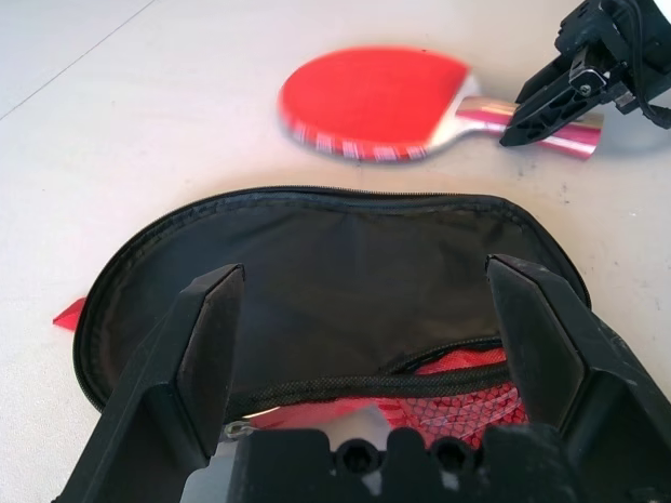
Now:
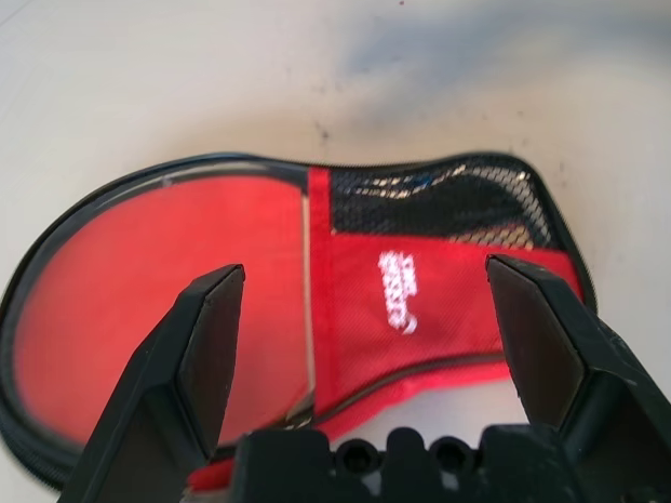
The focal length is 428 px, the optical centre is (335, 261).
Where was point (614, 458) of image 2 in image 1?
on the gripper
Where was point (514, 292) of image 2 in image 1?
on the gripper
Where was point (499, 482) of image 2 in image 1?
on the gripper
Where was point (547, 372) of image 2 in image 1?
on the gripper
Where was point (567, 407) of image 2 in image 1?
on the gripper
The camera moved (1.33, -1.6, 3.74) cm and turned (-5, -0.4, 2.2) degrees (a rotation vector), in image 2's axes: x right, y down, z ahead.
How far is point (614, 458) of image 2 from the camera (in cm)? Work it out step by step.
Match in image 1: it moves with the camera, so can't triangulate
Depth by eye ≈ 7.5 cm
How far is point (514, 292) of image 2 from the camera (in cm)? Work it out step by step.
Match in image 1: it moves with the camera, so can't triangulate
Depth by eye ≈ 10.6 cm
